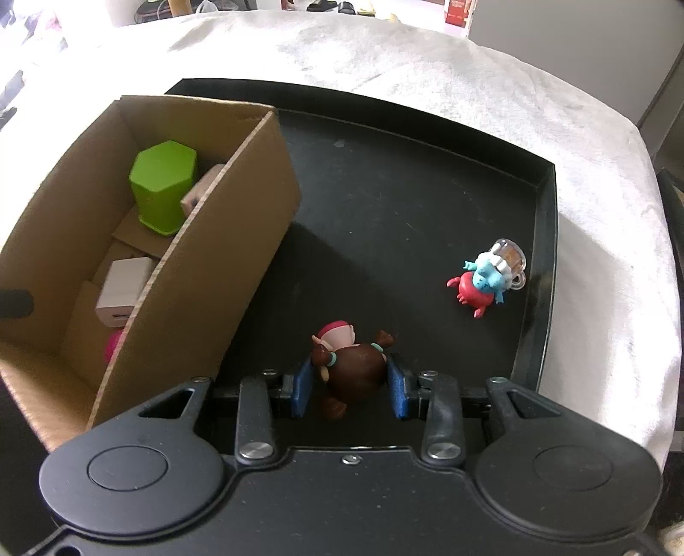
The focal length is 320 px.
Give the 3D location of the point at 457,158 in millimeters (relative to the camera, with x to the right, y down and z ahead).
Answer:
(98, -113, 265)

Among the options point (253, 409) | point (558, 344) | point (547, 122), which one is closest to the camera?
point (253, 409)

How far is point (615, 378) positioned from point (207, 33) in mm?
836

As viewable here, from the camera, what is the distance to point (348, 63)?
14.31 inches

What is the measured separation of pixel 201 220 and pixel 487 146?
24.1cm

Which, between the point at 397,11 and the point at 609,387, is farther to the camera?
the point at 397,11

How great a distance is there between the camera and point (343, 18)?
444 millimetres

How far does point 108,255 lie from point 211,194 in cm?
17.1

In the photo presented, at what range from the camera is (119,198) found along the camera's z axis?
0.210 m

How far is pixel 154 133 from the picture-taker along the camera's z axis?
0.618 feet

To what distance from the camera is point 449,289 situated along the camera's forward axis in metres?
0.214

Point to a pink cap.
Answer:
(113, 345)

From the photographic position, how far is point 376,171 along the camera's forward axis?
256 mm

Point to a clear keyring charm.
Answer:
(510, 258)

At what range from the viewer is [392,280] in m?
0.216

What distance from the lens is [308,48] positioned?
385 mm

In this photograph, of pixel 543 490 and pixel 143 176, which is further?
pixel 143 176

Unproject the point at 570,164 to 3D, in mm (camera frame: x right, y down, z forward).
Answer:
(255, -137, 284)

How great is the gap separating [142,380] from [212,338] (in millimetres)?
49
